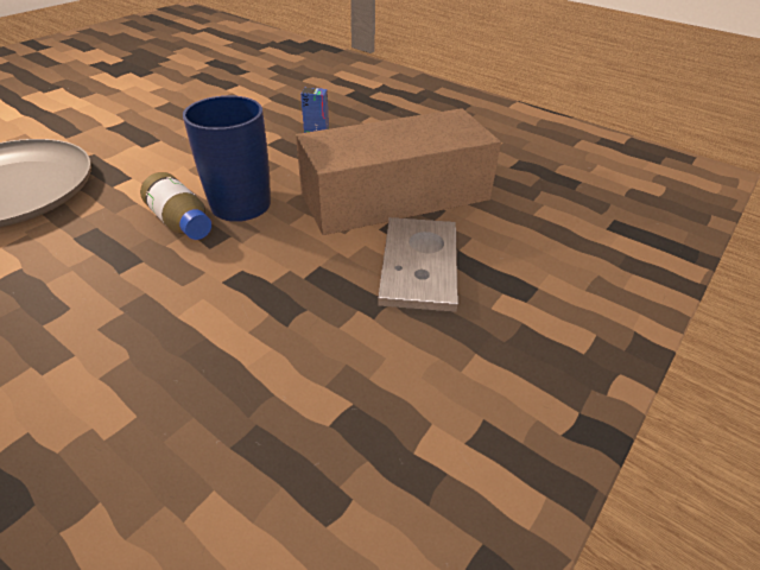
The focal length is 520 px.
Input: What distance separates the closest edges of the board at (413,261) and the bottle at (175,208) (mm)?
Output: 193mm
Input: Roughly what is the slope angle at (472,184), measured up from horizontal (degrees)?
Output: 90 degrees
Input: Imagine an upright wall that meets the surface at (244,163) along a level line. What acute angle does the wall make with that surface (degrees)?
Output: 1 degree
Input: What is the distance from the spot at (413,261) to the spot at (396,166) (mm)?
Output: 109mm
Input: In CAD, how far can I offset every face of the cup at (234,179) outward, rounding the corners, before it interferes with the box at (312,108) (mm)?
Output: 128mm
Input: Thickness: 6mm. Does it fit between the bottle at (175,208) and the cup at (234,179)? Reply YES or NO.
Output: YES
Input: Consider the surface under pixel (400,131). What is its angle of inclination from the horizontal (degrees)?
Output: 0 degrees
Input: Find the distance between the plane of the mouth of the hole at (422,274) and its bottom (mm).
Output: 9mm
